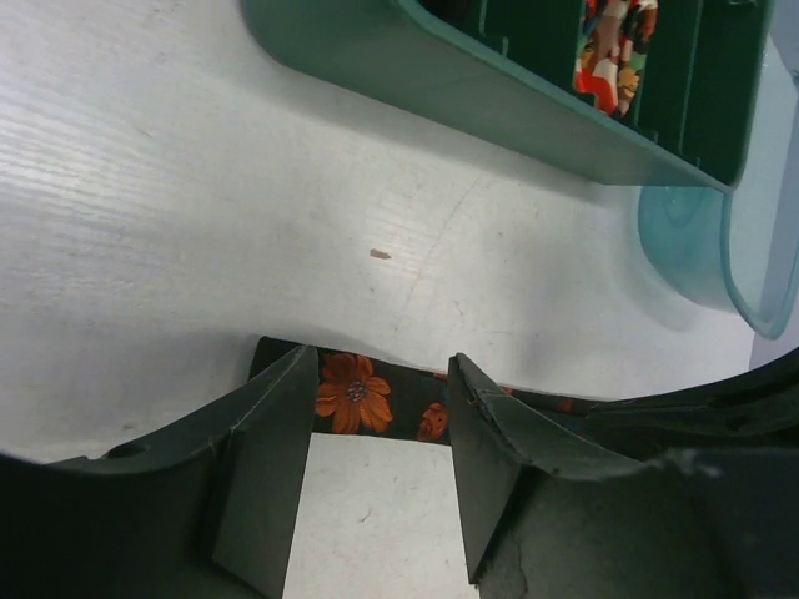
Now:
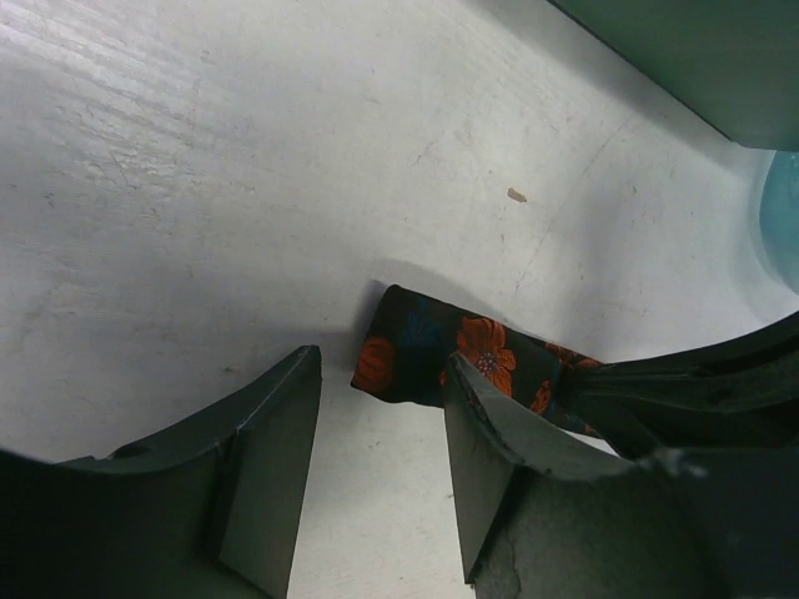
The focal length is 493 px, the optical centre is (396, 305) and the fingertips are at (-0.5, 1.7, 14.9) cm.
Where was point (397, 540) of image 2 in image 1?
[313, 566]
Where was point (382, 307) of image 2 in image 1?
[257, 357]
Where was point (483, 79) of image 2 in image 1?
[330, 168]
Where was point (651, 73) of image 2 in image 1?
[493, 139]
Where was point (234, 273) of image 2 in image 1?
[123, 347]
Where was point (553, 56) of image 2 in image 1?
[394, 141]
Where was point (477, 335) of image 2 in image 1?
[342, 367]
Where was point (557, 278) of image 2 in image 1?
[436, 317]
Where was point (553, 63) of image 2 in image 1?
[395, 145]
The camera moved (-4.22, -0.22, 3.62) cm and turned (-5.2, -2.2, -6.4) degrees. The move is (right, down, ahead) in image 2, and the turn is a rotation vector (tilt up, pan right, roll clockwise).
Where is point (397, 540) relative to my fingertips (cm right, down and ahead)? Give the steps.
Same point in image 1: (313, 566)
Lens distortion: small
With the camera's turn undone = (313, 566) rotated by (5.2, 2.2, 6.4) degrees = (311, 501)
Shift in x = 311 - 397 = -86 px
Pixels from centre = 311 - 396 = -85 px
Depth = (focal length · move right - pixels from centre · move ahead) / shift = (493 · (-4.22) - (-85) · 3.62) / (-86) = (-2080.46 - (-307.7)) / (-86) = -1772.76 / (-86) = 20.6 cm
Right of the camera = (x - centre x) · depth / focal length = (397 - 396) · 20.6 / 493 = 0.0 cm
Down from the camera = (y - centre y) · depth / focal length = (540 - 305) · 20.6 / 493 = 9.8 cm
From the fingertips = (right, down, depth) - fingertips = (0.0, 9.8, 20.6) - (-0.5, 1.7, 14.9) = (0.5, 8.1, 5.7) cm
Between the fingers? no
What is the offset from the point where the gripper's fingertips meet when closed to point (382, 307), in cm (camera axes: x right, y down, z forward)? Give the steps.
Same point in image 1: (257, 357)
Lens distortion: small
With the camera's turn undone = (257, 357) rotated by (5.2, 2.2, 6.4) degrees = (275, 297)
Shift in x = 275 - 382 = -107 px
Pixels from centre = 275 - 396 = -121 px
Depth = (focal length · move right - pixels from centre · move ahead) / shift = (493 · (-4.22) - (-121) · 3.62) / (-107) = (-2080.46 - (-438.02)) / (-107) = -1642.44 / (-107) = 15.3 cm
Right of the camera = (x - centre x) · depth / focal length = (382 - 396) · 15.3 / 493 = -0.4 cm
Down from the camera = (y - centre y) · depth / focal length = (307 - 305) · 15.3 / 493 = 0.1 cm
From the fingertips = (right, down, depth) - fingertips = (-0.4, 0.1, 15.3) - (-0.5, 1.7, 14.9) = (0.1, -1.6, 0.4) cm
Between the fingers? maybe
